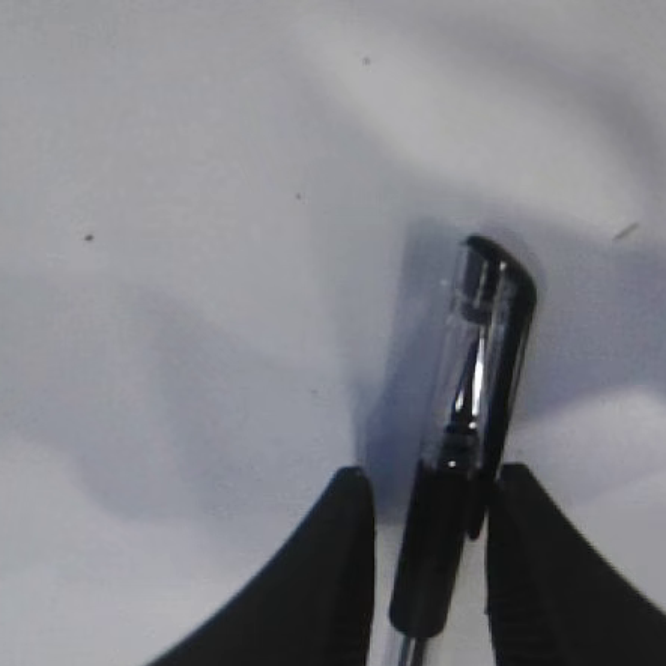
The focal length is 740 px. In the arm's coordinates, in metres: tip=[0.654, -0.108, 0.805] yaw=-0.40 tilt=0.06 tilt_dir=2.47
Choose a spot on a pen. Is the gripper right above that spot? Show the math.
Pen: pixel (493, 292)
Going straight down, the gripper lands at: (427, 488)
Error right in the image: about 0.009 m
Error up in the image: about 0.034 m
Image right, in the arm's axes = (cos(yaw), sin(yaw)) = (cos(-0.40), sin(-0.40)) = (0.921, -0.389)
Image up, in the arm's axes = (-sin(yaw), cos(yaw)) = (0.389, 0.921)
Move = error right * image right + error up * image up = 0.009 * (0.921, -0.389) + 0.034 * (0.389, 0.921) = (0.022, 0.028) m
Target = tip + move = (0.654, -0.108) + (0.022, 0.028) = (0.676, -0.080) m
Length of the move = sqrt(0.022^2 + 0.028^2) = 0.036 m
Lined up (within 0.02 m)? 0.036 >= 0.02, so no
